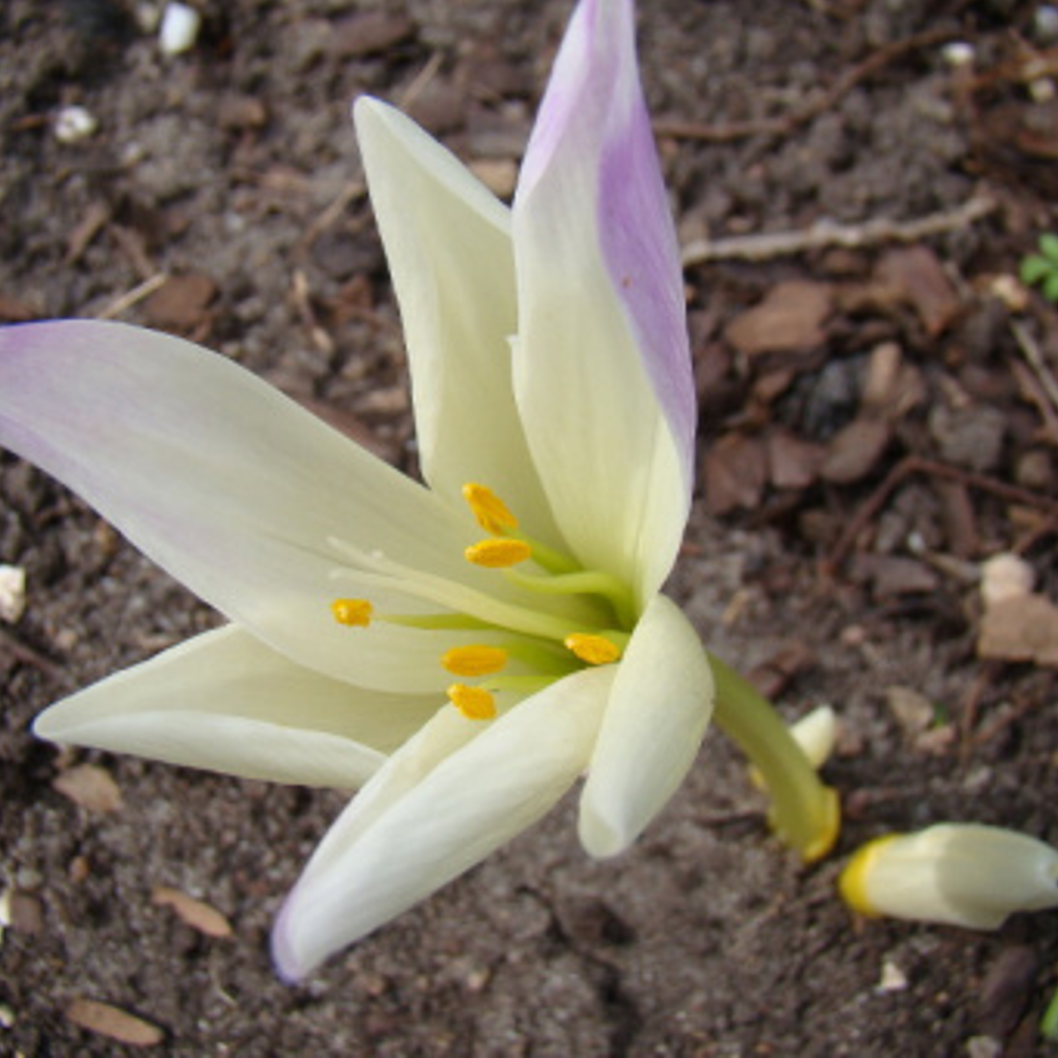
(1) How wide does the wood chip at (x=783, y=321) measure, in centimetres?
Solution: Something like 0.7 centimetres.
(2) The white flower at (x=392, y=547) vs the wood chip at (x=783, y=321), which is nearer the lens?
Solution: It looks like the white flower is nearer.
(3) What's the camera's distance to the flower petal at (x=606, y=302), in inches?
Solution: Its depth is about 6.6 inches.
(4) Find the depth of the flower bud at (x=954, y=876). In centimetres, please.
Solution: I'd say 20.4 centimetres.
